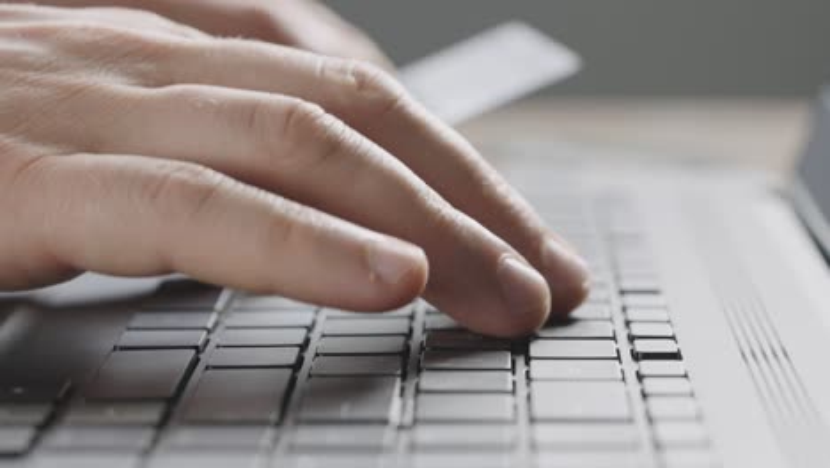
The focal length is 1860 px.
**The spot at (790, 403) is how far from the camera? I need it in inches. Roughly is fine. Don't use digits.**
Twelve inches.

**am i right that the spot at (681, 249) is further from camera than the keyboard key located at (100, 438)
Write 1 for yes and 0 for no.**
1

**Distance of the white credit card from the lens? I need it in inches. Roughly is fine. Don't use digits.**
Seventeen inches.

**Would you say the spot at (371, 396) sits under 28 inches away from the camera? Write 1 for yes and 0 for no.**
1

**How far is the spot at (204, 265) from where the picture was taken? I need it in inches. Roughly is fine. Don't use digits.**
Twelve inches.

